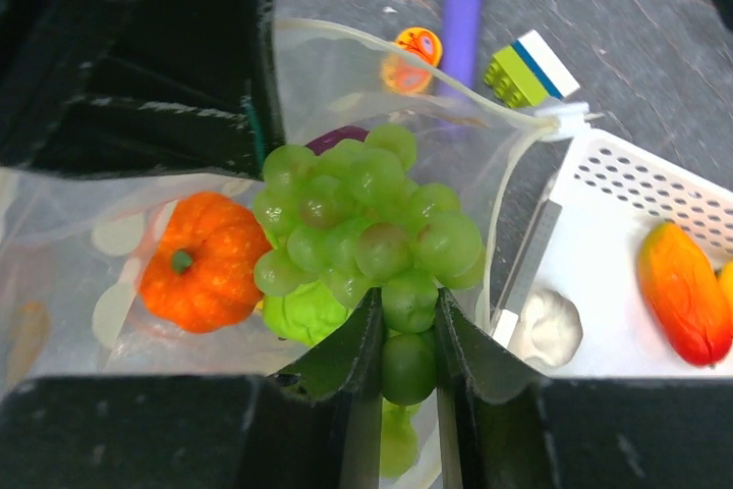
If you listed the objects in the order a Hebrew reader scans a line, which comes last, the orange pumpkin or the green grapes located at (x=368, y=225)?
the orange pumpkin
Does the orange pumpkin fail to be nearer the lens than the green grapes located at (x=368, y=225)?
yes
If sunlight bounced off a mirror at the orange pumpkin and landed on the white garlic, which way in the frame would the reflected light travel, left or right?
right
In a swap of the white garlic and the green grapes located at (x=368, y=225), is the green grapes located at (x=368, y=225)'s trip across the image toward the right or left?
right
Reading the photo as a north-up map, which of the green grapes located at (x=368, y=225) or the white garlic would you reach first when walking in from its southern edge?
the white garlic
